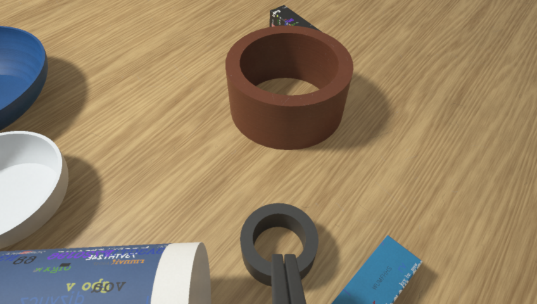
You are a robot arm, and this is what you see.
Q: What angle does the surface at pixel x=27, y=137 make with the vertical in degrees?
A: 3
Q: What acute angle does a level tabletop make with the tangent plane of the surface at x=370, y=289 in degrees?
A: 0
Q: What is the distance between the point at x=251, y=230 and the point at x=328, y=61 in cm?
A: 15.6
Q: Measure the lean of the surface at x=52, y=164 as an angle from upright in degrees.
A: 41
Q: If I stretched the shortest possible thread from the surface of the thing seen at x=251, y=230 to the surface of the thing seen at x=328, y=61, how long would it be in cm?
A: 5.9
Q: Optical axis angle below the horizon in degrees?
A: 52
